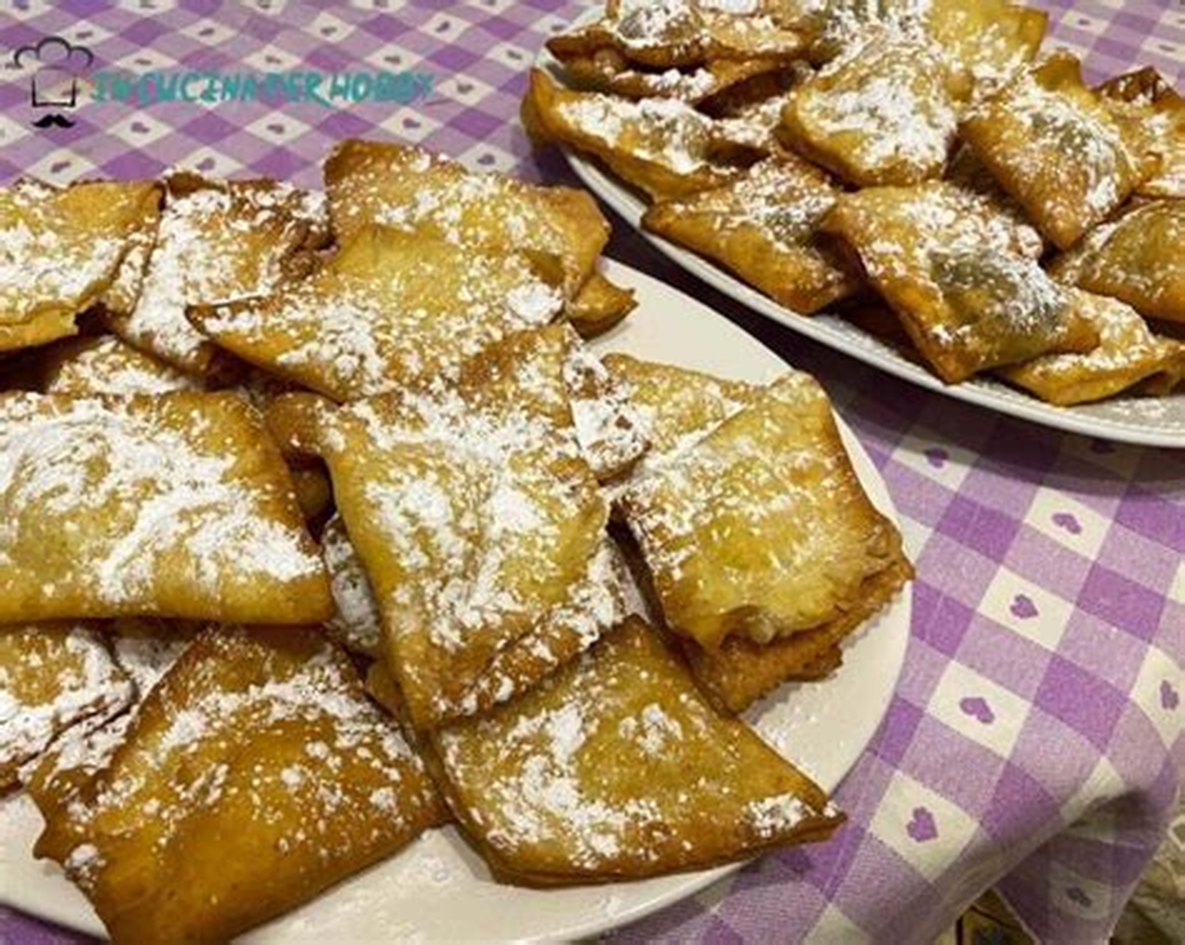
Is the golden fried dough @ column 621, row 773 less than 21 cm from the camera?
(A) No (B) Yes
(A)
the depth at the surface at column 656, row 116?
(A) 55.9 cm (B) 5.5 cm (C) 11.9 cm (D) 25.7 cm
(A)
What's the z-distance of the surface at column 213, row 803 from the camera?
(A) 24.9 cm (B) 60.4 cm (C) 94.1 cm (D) 38.8 cm
(D)
Please estimate how far the surface at column 213, row 803 lies from the golden fried dough @ column 621, row 773.
(A) 13.9 cm (B) 8.6 cm
(B)
